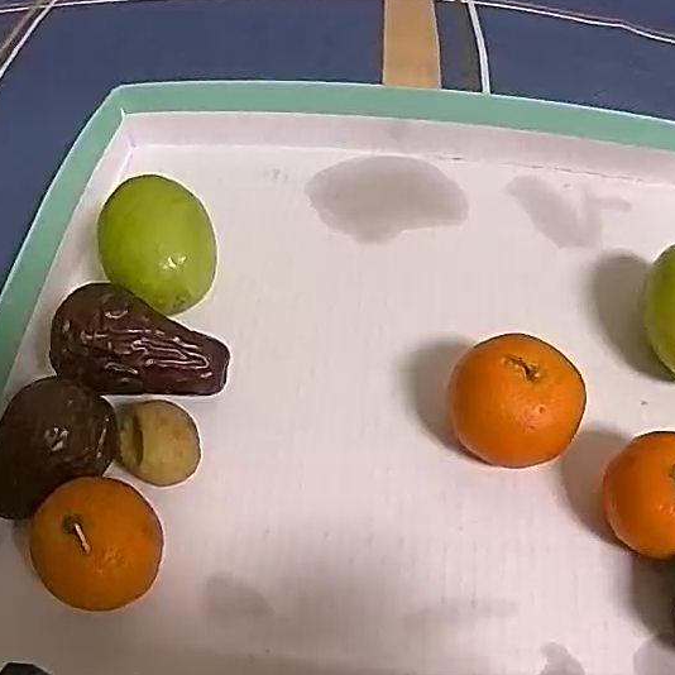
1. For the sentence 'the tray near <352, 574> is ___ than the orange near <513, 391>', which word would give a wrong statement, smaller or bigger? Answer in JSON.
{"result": "smaller"}
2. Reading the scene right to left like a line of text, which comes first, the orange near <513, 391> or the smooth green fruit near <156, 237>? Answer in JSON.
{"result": "the orange"}
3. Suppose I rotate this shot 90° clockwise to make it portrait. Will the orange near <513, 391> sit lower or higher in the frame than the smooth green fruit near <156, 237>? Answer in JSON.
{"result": "lower"}
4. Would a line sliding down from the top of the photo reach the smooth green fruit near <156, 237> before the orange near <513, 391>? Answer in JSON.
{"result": "yes"}
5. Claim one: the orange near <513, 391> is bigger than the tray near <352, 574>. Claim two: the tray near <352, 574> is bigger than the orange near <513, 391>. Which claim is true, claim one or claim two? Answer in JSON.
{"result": "claim two"}
